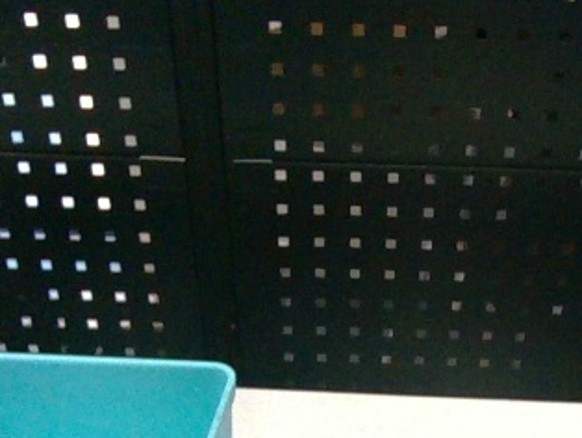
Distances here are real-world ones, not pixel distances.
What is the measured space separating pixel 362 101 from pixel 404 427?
341mm

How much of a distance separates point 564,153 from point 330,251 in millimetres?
258

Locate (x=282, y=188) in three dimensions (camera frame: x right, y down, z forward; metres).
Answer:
(-0.007, -0.029, 0.771)

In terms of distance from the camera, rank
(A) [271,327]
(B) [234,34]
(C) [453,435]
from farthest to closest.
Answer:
(A) [271,327]
(B) [234,34]
(C) [453,435]

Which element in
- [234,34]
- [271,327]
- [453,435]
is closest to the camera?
[453,435]

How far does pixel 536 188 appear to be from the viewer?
743mm

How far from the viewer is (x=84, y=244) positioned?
82.4 centimetres

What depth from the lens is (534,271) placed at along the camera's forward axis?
0.776 meters

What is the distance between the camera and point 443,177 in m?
0.748

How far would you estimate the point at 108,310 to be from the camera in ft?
2.809

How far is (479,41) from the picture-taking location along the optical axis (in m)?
0.694

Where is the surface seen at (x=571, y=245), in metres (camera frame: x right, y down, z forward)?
(0.298, 0.027, 0.763)

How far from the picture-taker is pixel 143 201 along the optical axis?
2.615 ft

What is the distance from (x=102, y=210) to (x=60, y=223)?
4.9cm

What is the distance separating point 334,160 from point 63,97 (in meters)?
0.265

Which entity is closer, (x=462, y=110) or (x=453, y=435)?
(x=453, y=435)

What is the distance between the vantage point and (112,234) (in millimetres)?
817

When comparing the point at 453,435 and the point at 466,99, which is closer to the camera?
the point at 453,435

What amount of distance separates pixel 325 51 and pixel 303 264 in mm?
221

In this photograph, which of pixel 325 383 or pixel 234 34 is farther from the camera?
pixel 325 383

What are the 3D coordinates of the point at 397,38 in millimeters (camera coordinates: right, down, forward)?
(99, -164, 700)

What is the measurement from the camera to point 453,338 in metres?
0.810

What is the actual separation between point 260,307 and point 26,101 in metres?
0.306
